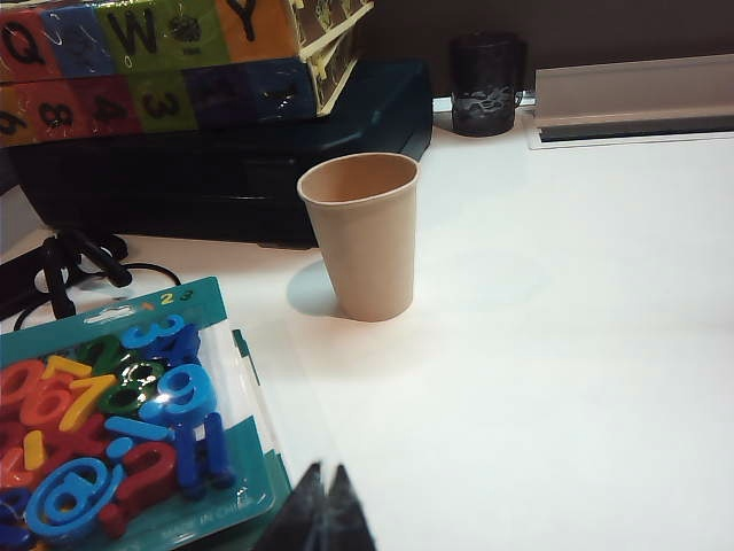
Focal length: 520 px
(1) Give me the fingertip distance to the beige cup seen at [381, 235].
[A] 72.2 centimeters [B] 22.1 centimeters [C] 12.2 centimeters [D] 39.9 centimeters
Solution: [B]
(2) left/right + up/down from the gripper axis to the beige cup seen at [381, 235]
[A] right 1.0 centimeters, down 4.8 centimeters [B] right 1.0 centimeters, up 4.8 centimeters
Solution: [A]
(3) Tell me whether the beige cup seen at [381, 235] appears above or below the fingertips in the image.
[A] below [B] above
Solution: [B]
